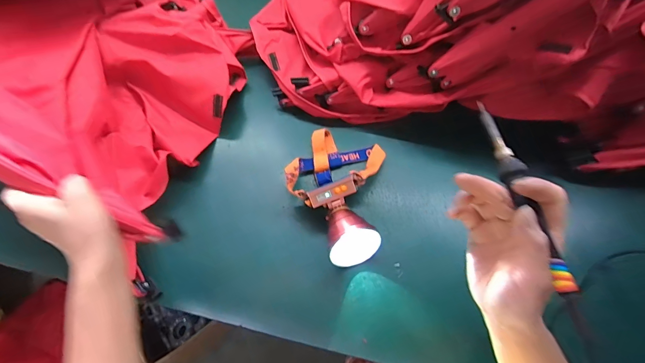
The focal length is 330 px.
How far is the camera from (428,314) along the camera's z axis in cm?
49.0

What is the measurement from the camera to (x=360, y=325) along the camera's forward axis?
47.7 cm

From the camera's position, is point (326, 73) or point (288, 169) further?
point (326, 73)

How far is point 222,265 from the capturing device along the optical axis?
0.51m

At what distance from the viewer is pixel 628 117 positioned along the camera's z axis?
522 mm

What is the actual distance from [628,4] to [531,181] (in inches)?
13.90

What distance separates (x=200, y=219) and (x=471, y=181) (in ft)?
1.39

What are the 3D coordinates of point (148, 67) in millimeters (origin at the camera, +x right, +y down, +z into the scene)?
(-299, -196, 572)

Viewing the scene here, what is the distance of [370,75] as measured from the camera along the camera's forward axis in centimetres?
59.2

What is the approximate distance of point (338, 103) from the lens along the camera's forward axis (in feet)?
2.04

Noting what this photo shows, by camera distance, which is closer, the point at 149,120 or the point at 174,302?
the point at 174,302

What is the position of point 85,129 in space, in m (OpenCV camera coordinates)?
(-0.331, -0.072, 0.464)

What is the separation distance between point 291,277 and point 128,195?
11.27 inches

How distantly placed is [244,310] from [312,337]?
10.5 centimetres

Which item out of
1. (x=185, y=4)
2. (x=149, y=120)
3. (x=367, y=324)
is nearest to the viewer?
(x=367, y=324)

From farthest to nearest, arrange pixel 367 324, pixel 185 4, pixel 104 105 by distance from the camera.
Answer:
1. pixel 185 4
2. pixel 104 105
3. pixel 367 324

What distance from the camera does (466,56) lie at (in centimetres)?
50.3

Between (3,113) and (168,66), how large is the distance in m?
0.24

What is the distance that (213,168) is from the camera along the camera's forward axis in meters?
0.61

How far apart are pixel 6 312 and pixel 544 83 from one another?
1.63 meters

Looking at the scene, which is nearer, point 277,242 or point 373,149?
point 277,242

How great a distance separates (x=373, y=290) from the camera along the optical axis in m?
0.50

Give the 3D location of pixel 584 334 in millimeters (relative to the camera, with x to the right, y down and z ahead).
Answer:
(431, 251, 547)
